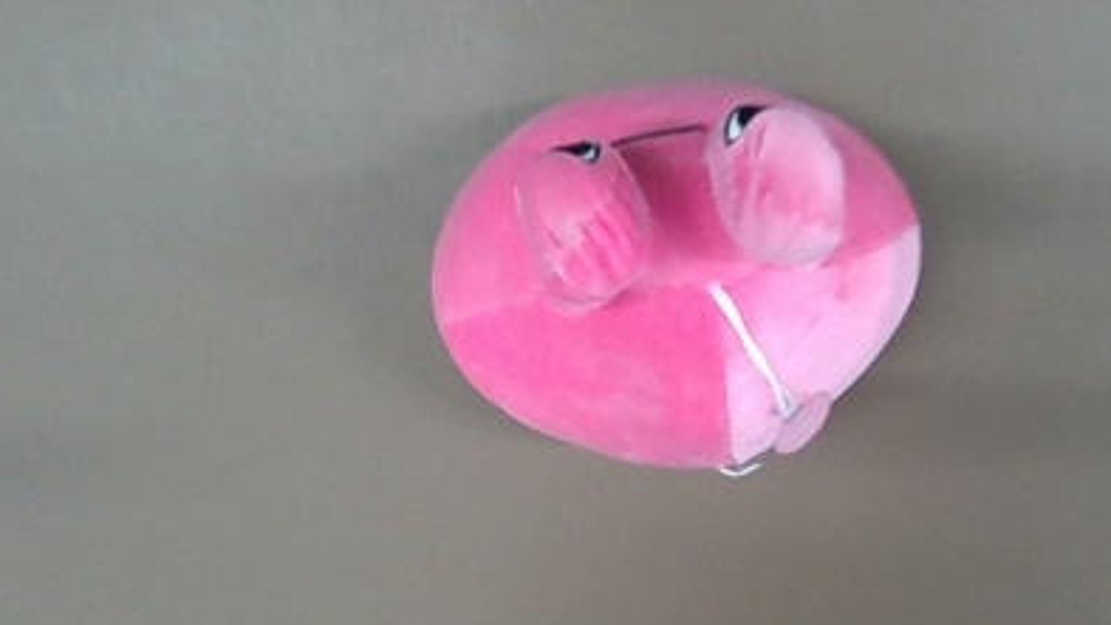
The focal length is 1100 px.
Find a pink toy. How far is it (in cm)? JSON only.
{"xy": [677, 264], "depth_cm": 36.0}
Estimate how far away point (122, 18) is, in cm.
46.5
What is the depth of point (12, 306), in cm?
49.5
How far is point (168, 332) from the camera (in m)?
0.50
